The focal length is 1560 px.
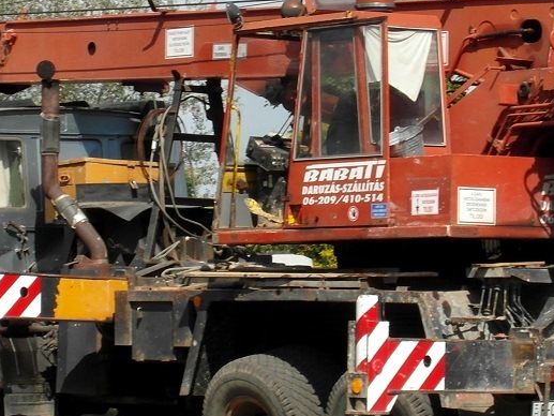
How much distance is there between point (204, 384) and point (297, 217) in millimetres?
1475

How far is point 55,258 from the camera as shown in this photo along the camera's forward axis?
13.9 meters

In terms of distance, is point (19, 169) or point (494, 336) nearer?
point (494, 336)

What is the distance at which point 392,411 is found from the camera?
1025cm

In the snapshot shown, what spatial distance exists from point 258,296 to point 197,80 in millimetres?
3307

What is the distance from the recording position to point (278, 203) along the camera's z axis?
11629 mm

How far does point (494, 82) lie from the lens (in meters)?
11.0

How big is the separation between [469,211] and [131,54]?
4718mm

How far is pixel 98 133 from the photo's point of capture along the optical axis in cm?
1441

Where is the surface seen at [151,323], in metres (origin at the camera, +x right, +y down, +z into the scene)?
(-0.96, 0.88, 11.96)

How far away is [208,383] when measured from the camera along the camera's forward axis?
38.2 ft

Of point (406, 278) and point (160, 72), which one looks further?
point (160, 72)

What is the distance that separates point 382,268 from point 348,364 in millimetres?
1711

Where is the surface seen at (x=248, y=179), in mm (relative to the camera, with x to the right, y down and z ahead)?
(-220, -217, 11869)

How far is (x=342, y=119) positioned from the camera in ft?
36.1

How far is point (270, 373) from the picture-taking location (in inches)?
432

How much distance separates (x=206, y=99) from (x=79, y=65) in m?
1.29

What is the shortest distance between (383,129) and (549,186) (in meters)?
1.23

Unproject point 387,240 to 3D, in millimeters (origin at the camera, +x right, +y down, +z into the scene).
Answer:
(792, 234, 11158)

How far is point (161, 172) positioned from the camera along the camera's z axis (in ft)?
44.0

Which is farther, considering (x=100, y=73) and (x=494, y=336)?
(x=100, y=73)
